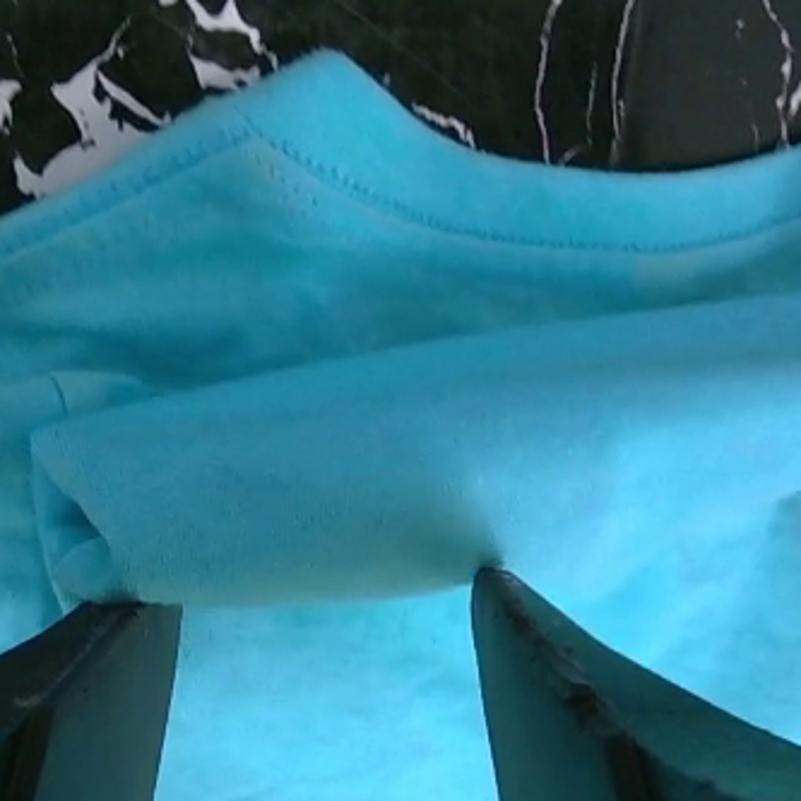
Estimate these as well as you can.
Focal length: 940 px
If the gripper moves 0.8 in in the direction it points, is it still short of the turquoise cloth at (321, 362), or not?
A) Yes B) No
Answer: A
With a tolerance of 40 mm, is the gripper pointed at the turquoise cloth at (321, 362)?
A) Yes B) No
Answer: A
